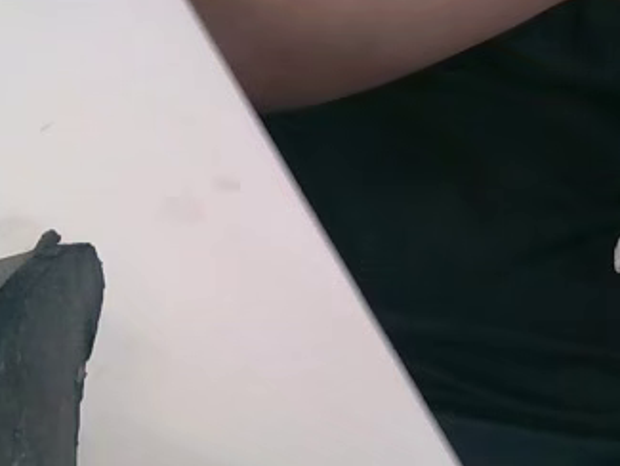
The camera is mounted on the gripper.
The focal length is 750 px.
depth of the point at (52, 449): 3.1 in.
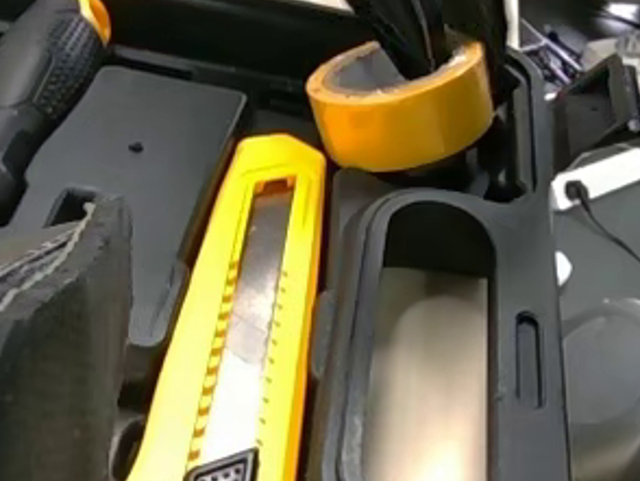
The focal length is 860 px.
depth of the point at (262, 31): 9.9 in.
